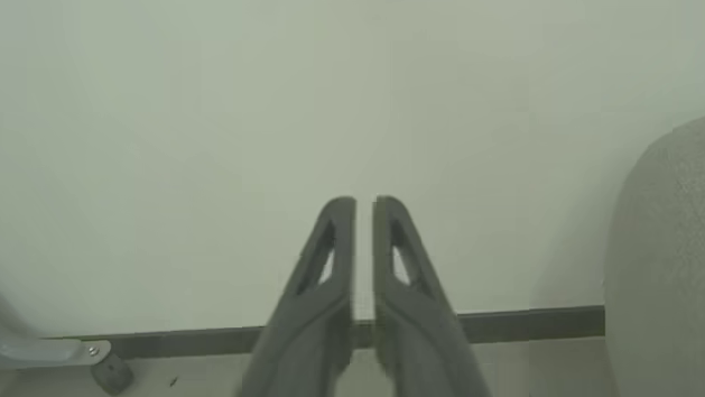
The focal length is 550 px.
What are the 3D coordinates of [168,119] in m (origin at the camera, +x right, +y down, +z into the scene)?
(-0.210, -0.091, 0.637)

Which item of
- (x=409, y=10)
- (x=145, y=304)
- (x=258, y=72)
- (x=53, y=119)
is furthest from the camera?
(x=145, y=304)

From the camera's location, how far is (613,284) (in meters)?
0.501

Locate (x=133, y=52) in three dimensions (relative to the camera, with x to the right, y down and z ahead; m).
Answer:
(-0.234, -0.157, 0.599)

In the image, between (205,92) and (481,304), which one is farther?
(481,304)

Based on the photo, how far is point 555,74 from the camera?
1.683 feet

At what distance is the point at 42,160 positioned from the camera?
71.2cm

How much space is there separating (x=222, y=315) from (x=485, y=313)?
0.377m

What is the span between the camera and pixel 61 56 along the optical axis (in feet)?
2.033

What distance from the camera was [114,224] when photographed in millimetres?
749

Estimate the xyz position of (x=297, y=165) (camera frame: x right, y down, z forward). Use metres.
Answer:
(-0.065, -0.039, 0.636)

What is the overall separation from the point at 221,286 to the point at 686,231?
0.596m

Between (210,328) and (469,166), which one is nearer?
(469,166)

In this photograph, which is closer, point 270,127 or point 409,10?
point 409,10

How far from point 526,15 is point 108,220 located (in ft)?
1.899

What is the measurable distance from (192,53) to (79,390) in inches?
23.39

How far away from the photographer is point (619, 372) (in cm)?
48.7

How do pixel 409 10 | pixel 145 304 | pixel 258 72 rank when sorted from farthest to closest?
pixel 145 304 > pixel 258 72 > pixel 409 10

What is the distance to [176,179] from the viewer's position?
684 millimetres

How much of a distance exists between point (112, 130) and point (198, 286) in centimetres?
24.7

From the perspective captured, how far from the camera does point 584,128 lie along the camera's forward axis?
0.536 metres

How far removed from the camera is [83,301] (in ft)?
2.805

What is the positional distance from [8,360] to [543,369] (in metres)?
0.788
